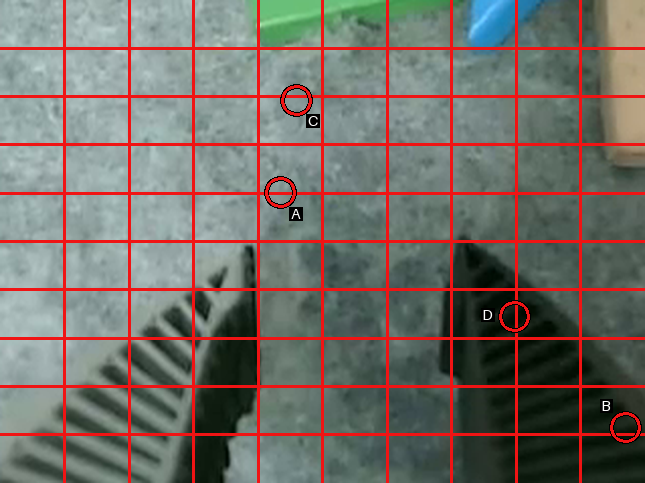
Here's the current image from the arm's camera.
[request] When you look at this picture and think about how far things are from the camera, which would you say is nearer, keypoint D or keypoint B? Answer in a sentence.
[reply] Checking keypoint D against keypoint B, the one with less depth is keypoint B.
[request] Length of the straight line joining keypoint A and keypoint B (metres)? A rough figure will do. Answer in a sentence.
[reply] A string stretched from keypoint A to keypoint B would measure 0.08 metres.
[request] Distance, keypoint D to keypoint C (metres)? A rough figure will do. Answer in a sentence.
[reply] Keypoint D and keypoint C sit about 0.06 metres from each other.
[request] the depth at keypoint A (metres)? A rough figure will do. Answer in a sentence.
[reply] Along the camera's viewing axis, keypoint A is 0.16 metres out.
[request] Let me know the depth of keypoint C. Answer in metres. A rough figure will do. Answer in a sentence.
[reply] From where the picture was taken, keypoint C is about 0.16 metres away.
